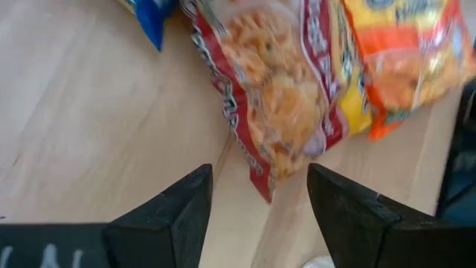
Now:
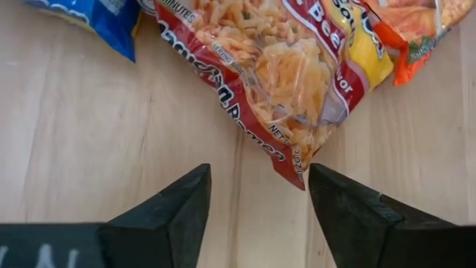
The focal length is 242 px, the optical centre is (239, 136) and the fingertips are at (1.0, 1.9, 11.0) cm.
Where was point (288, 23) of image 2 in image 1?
[300, 65]
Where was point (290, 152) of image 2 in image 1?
[269, 169]
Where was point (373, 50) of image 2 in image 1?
[360, 104]
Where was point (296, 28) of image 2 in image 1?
[305, 71]
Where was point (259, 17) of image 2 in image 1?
[279, 52]
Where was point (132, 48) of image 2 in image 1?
[161, 38]
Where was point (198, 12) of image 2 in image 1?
[230, 30]
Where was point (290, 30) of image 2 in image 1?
[300, 70]
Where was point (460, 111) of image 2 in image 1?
[412, 173]
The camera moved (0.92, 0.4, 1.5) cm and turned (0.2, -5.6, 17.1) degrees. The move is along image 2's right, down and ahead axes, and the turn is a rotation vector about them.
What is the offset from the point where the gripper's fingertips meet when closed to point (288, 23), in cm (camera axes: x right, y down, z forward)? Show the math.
Match in image 1: (300, 65)
Lens distortion: small
Corrected for the turn = (300, 65) rotated by (-0.2, 5.6, -17.1) degrees = (301, 45)
Parallax in y = 45 - 23 = 22 px
Pixels from centre = 45 - 136 = -91 px
Depth = (focal length * move down - pixels from centre * move ahead) / parallax = (242 * 0.4 - (-91) * 1.5) / 22 = (96.8 - (-136.5)) / 22 = 233.3 / 22 = 10.6 cm
Right of the camera = (x - centre x) * depth / focal length = (288 - 239) * 10.6 / 242 = 2.1 cm
Down from the camera = (y - centre y) * depth / focal length = (23 - 136) * 10.6 / 242 = -4.9 cm
From the fingertips = (right, down, depth) - fingertips = (2.1, -4.9, 10.6) - (1.0, 1.9, 11.0) = (1.1, -6.8, -0.4) cm
Between the fingers? no
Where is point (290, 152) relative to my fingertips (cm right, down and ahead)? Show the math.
Match in image 1: (269, 169)
Lens distortion: small
Corrected for the turn = (269, 169) rotated by (-0.2, 5.6, -17.1) degrees = (302, 156)
Parallax in x = 302 - 290 = 12 px
Pixels from centre = 302 - 239 = 63 px
Depth = (focal length * move right - pixels from centre * move ahead) / parallax = (242 * 0.92 - 63 * 1.5) / 12 = (222.64 - 94.5) / 12 = 128.14 / 12 = 10.7 cm
Right of the camera = (x - centre x) * depth / focal length = (290 - 239) * 10.7 / 242 = 2.3 cm
Down from the camera = (y - centre y) * depth / focal length = (152 - 136) * 10.7 / 242 = 0.7 cm
From the fingertips = (right, down, depth) - fingertips = (2.3, 0.7, 10.7) - (1.0, 1.9, 11.0) = (1.3, -1.2, -0.3) cm
Between the fingers? maybe
